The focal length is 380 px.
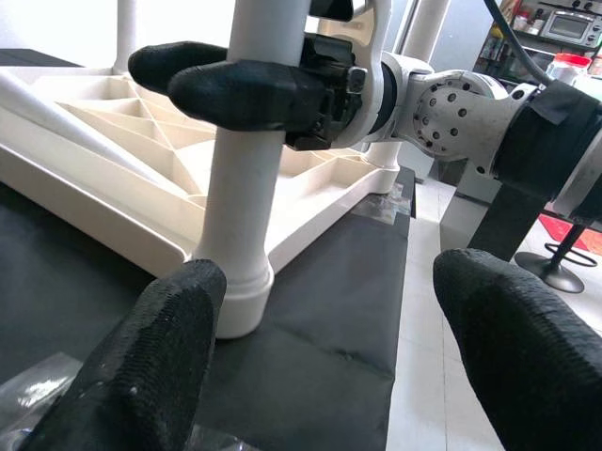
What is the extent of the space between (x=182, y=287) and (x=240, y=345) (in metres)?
0.17

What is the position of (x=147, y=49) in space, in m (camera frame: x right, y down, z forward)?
(-0.080, -0.090, 0.193)

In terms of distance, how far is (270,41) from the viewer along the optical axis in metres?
0.17

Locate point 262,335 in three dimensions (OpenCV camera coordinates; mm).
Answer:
(-28, 72, 252)

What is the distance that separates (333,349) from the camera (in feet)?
0.85

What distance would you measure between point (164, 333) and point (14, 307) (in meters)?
0.21

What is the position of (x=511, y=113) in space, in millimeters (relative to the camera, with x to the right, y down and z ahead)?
(119, -66, 223)

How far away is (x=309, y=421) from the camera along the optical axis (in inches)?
8.12

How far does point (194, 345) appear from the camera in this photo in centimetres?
7.7

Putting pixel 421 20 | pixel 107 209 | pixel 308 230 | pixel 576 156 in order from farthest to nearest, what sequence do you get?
pixel 421 20 > pixel 308 230 > pixel 107 209 > pixel 576 156

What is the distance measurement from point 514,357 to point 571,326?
0.01 meters

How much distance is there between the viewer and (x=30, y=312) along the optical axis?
0.721 feet

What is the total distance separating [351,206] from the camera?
0.46 meters

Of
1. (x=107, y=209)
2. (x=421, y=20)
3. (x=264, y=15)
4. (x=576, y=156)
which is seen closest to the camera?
(x=264, y=15)

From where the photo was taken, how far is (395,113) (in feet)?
0.87

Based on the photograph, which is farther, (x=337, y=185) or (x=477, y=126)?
(x=337, y=185)

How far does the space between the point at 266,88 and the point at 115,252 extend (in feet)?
0.60

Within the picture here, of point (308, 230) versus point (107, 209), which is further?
point (308, 230)

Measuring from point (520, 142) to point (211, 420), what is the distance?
9.01 inches

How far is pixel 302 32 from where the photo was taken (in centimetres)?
17.9

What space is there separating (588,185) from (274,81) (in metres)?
0.18

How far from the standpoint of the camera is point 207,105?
0.15m
